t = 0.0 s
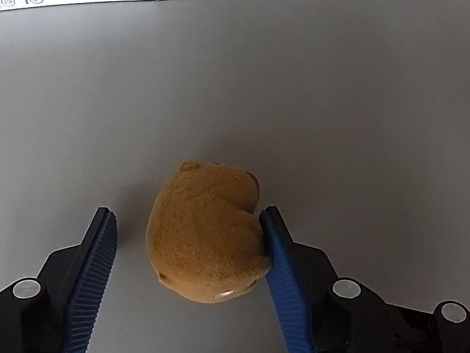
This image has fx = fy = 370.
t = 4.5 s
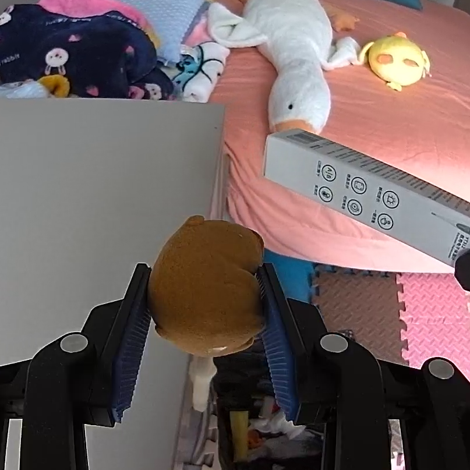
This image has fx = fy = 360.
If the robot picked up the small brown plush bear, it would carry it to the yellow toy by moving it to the right in the frame.
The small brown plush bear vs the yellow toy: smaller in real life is the small brown plush bear.
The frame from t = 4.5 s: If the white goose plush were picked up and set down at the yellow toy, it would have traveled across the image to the right.
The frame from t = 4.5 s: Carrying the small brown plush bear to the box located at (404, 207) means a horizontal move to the right in the frame.
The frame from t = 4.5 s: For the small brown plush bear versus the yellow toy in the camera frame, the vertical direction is down.
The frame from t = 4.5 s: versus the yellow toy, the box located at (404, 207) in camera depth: closer
